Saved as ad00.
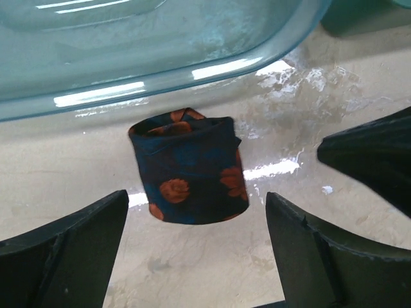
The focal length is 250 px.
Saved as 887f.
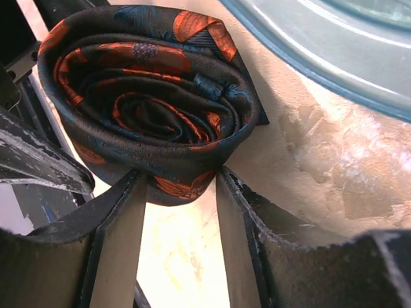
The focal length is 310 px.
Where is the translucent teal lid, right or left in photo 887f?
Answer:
Right
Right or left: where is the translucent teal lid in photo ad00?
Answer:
Left
